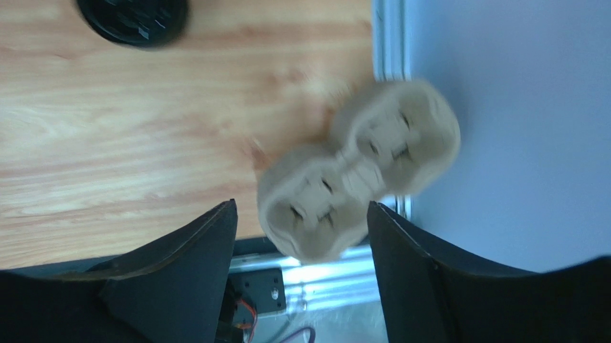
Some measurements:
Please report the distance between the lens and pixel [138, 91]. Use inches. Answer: 14.0 in
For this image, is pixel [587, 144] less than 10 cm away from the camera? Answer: no
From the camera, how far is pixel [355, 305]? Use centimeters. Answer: 46.6 cm
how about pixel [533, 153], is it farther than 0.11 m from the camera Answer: yes
